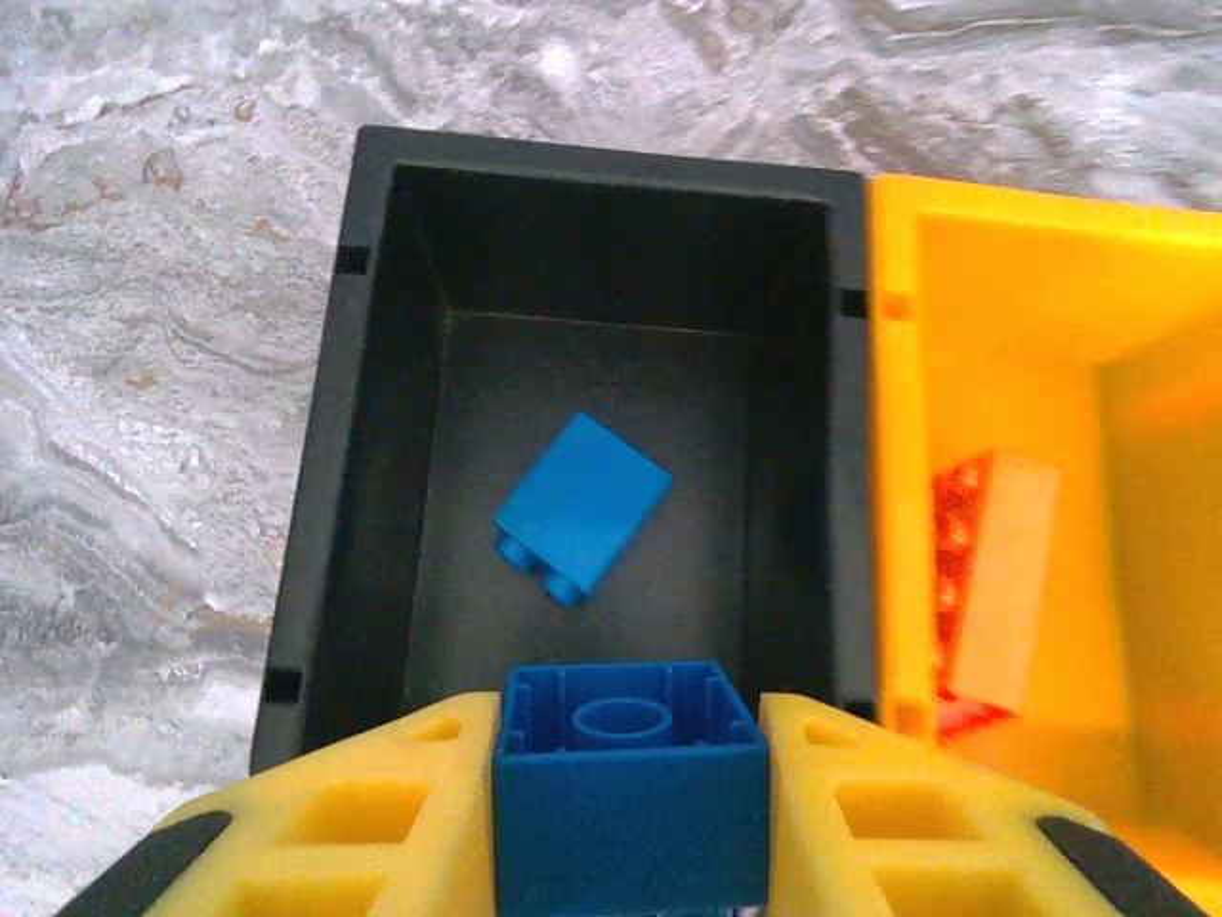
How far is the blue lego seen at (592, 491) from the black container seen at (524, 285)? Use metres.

Estimated: 0.068 m.

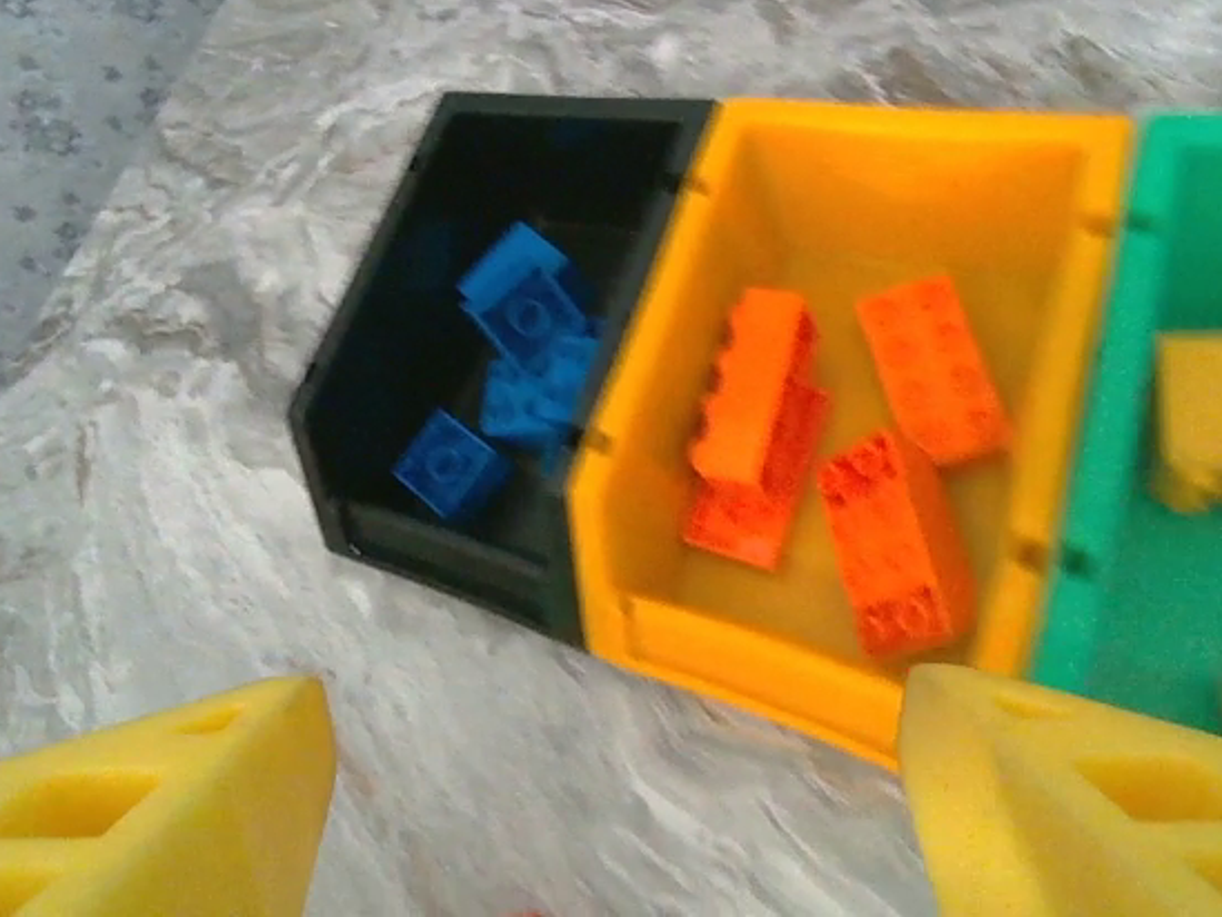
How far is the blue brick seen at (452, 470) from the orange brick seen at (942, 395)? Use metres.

Estimated: 0.180 m.

